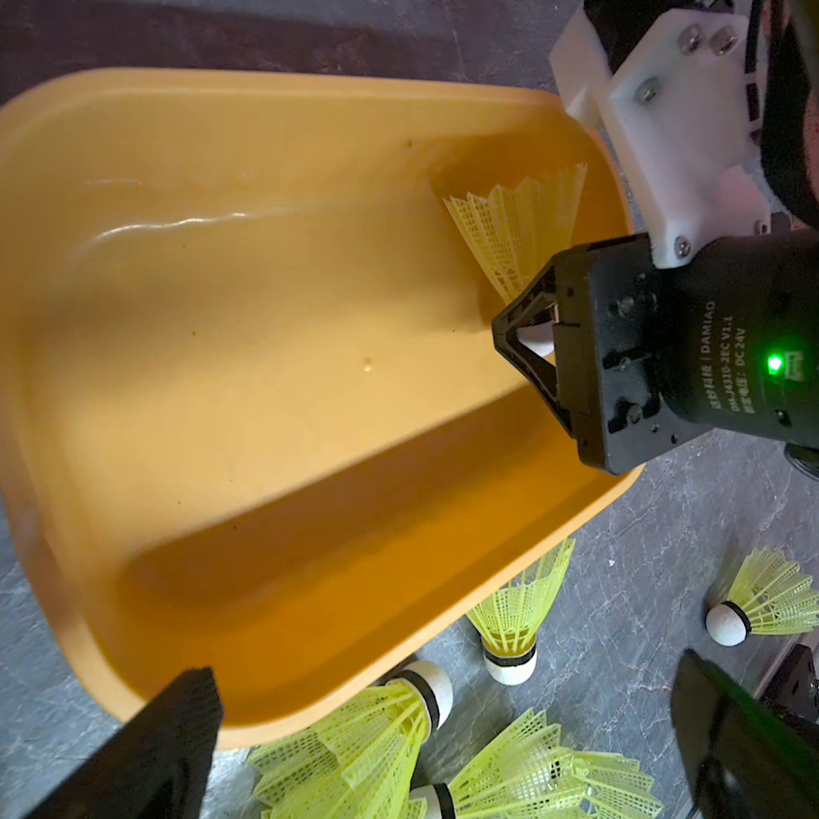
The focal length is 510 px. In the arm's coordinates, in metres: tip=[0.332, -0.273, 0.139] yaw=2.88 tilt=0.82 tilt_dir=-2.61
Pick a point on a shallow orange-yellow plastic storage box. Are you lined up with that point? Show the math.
Shallow orange-yellow plastic storage box: at (279, 463)
Going straight down, the gripper lands at: (252, 568)
Offset right in the image ≈ 0.009 m
Offset up in the image ≈ 0.037 m
Image right, in the arm's axes = (cos(yaw), sin(yaw)) = (cos(2.88), sin(2.88)) = (-0.966, 0.259)
Image up, in the arm's axes = (-sin(yaw), cos(yaw)) = (-0.259, -0.966)
Move = offset right × image right + offset up × image up = 0.009 × (-0.966, 0.259) + 0.037 × (-0.259, -0.966) = (-0.018, -0.033) m
Goal = tip + move = (0.332, -0.273) + (-0.018, -0.033) = (0.314, -0.306) m
Length of the move = √((-0.018)² + (-0.033)²) = 0.038 m
Lined up (within 0.02 m)? 0.038 ≥ 0.02, so no
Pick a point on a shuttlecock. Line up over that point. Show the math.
Shuttlecock: at (769, 604)
Going straight down, the gripper lands at: (252, 568)
Offset right in the image ≈ 0.369 m
Offset up in the image ≈ -0.071 m
Image right, in the arm's axes = (cos(yaw), sin(yaw)) = (cos(2.88), sin(2.88)) = (-0.966, 0.259)
Image up, in the arm's axes = (-sin(yaw), cos(yaw)) = (-0.259, -0.966)
Move = offset right × image right + offset up × image up = 0.369 × (-0.966, 0.259) + (-0.071) × (-0.259, -0.966) = (-0.338, 0.164) m
Goal = tip + move = (0.332, -0.273) + (-0.338, 0.164) = (-0.006, -0.109) m
Length of the move = √((-0.338)² + 0.164²) = 0.376 m
Lined up already (within 0.02 m)? 0.376 ≥ 0.02, so no
